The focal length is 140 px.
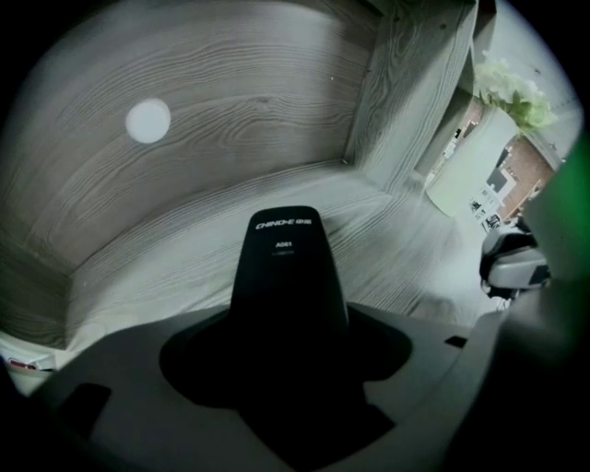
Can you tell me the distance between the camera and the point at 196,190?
15.4 centimetres

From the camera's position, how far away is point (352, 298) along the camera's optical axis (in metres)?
0.109

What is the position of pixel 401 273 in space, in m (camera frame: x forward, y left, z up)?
(0.125, -0.115, -0.040)

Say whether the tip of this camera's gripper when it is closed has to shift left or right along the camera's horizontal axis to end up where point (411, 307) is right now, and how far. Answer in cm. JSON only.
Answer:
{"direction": "right", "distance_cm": 10.9}

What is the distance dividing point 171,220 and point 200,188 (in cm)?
5.4

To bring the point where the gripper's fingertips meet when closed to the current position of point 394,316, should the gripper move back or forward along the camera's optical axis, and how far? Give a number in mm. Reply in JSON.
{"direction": "back", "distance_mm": 38}

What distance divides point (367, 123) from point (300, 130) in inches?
4.49

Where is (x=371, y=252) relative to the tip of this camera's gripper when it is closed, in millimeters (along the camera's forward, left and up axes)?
(27, -74, 36)

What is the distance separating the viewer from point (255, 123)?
0.440 ft

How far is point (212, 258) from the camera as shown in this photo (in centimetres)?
11.8

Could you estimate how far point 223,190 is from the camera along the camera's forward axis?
169mm

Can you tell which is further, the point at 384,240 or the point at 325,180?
the point at 325,180

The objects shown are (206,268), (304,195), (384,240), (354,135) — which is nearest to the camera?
(206,268)

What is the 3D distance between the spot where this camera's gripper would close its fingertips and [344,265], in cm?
5.0

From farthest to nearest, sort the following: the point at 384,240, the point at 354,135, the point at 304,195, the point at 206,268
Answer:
the point at 354,135 → the point at 304,195 → the point at 384,240 → the point at 206,268

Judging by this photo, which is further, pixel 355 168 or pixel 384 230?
pixel 355 168

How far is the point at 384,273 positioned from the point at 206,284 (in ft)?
0.550

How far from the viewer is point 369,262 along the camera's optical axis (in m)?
0.130

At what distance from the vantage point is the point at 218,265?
0.376 feet

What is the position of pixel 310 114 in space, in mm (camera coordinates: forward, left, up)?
(156, -22, 168)

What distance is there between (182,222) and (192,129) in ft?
0.337

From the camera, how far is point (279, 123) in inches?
5.86

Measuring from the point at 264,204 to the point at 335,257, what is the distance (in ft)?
0.329

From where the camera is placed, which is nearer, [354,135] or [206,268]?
[206,268]

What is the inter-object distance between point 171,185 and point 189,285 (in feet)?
0.395

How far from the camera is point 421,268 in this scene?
0.129 meters

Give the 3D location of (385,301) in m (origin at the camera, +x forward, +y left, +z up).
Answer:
(0.108, -0.085, -0.061)
